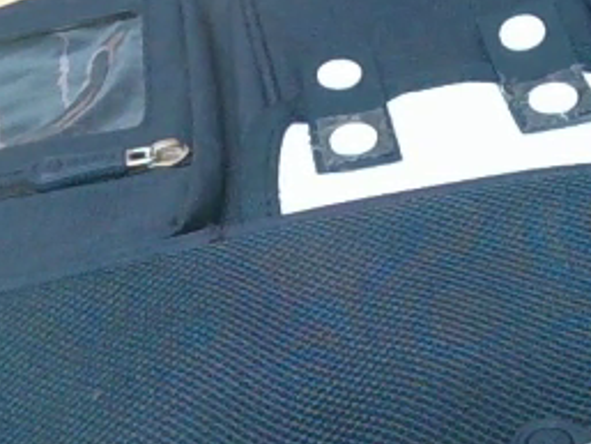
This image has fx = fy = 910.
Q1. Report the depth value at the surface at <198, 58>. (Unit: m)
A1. 0.313 m

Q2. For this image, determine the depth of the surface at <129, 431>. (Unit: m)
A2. 0.177 m

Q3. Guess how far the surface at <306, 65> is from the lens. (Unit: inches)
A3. 11.7 in

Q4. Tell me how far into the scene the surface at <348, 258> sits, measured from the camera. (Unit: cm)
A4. 20.0 cm

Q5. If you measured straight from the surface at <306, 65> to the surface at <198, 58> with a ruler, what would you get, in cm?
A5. 4.0 cm

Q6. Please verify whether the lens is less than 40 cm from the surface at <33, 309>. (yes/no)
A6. yes

